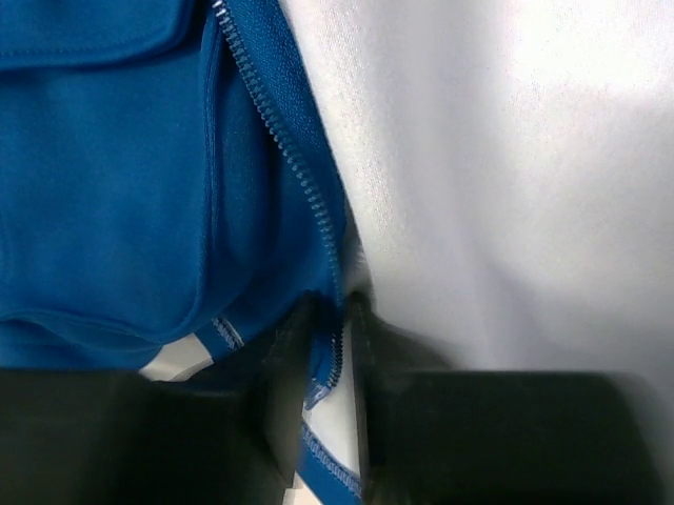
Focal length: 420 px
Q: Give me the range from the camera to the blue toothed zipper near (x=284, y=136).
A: 11.8 cm.
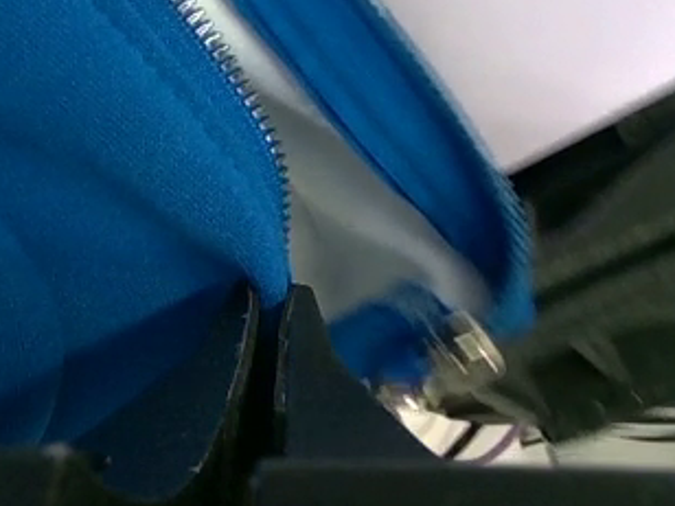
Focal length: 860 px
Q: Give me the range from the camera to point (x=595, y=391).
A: 21.6 cm.
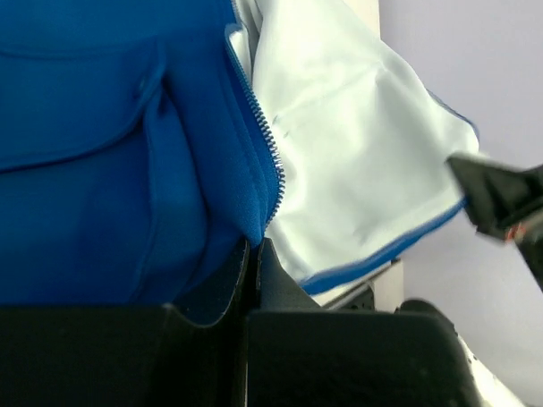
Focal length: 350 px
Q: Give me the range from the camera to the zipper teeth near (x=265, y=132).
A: 17.0 cm.
